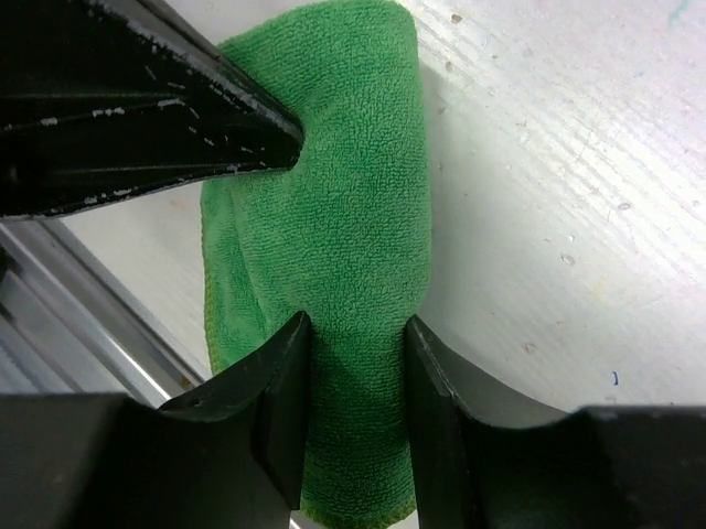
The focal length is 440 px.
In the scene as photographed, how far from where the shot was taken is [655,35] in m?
0.14

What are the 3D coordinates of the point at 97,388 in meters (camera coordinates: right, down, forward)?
(-0.144, 0.064, 0.234)

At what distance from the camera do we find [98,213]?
21.8 cm

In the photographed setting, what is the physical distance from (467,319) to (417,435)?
0.07 meters

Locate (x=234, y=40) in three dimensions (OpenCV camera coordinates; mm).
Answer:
(-38, -69, 129)

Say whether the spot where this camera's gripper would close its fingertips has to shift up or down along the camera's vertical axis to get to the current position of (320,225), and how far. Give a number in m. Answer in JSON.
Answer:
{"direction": "up", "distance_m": 0.031}

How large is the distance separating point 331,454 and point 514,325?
0.08 m

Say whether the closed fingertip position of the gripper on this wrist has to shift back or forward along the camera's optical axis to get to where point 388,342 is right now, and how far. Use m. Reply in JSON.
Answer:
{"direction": "back", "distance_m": 0.022}

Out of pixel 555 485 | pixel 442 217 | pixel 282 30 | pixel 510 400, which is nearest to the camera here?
pixel 555 485

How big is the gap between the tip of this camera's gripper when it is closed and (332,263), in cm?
3.2

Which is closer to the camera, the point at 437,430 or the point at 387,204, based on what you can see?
the point at 437,430

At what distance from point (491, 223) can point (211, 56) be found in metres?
0.11

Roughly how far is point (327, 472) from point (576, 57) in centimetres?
15.6

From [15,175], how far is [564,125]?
16.1cm

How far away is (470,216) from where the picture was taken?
0.16m

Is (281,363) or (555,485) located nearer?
(555,485)

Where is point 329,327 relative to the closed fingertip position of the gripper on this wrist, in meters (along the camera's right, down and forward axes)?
(-0.008, -0.001, -0.022)

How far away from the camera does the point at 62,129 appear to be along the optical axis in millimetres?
102

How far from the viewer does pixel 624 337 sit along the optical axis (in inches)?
5.98

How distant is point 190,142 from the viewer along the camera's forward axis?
11.6cm

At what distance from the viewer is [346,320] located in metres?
0.13

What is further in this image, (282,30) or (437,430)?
(282,30)

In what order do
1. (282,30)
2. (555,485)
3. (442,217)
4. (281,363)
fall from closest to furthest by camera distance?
1. (555,485)
2. (281,363)
3. (282,30)
4. (442,217)

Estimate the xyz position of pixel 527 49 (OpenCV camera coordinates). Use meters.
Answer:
(0.057, -0.076, 0.147)

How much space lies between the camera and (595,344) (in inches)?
6.12

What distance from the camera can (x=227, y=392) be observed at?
8.0cm

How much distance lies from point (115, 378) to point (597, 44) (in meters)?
0.26
